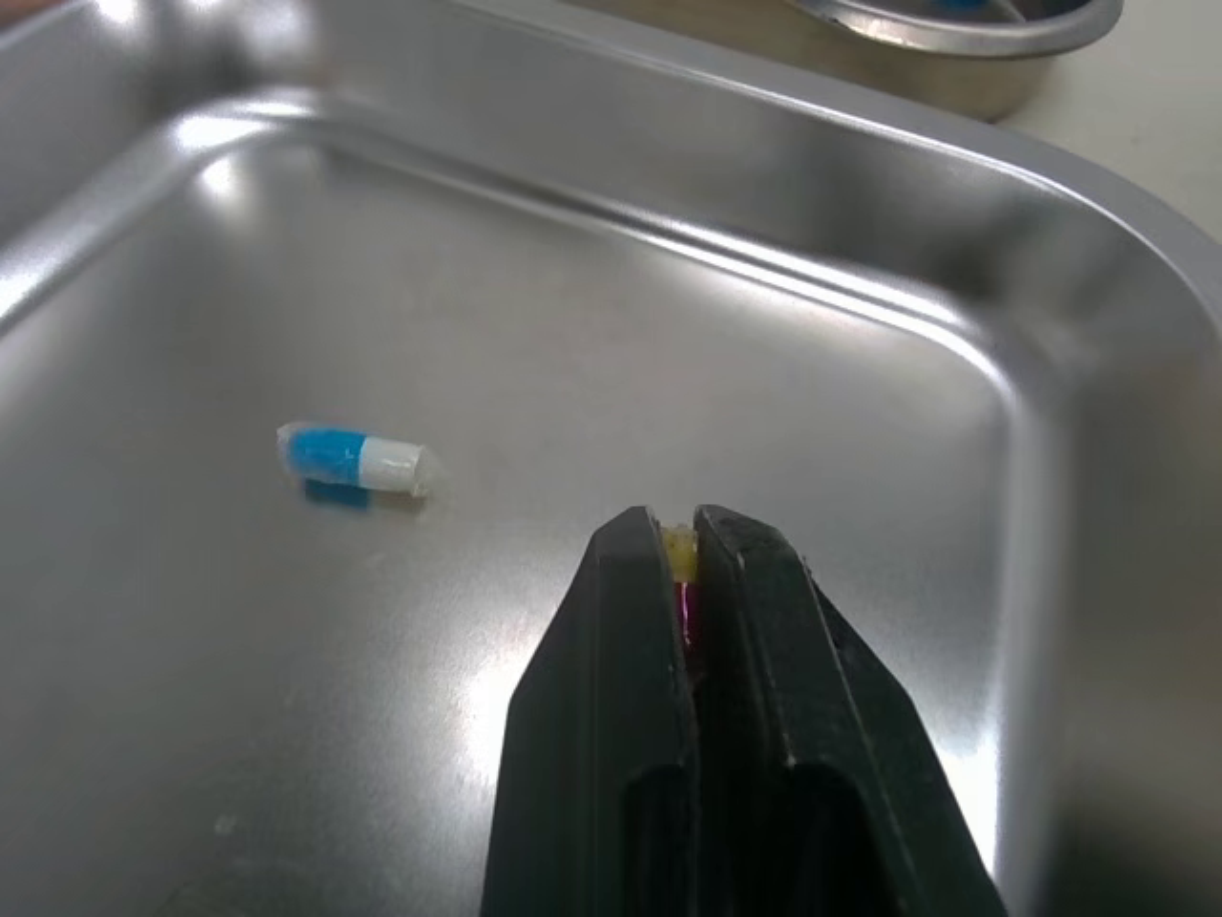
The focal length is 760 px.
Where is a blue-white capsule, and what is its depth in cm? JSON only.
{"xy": [316, 453], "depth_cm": 10.6}
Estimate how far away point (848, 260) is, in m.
0.135
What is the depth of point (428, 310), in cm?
12.9
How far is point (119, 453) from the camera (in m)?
0.108
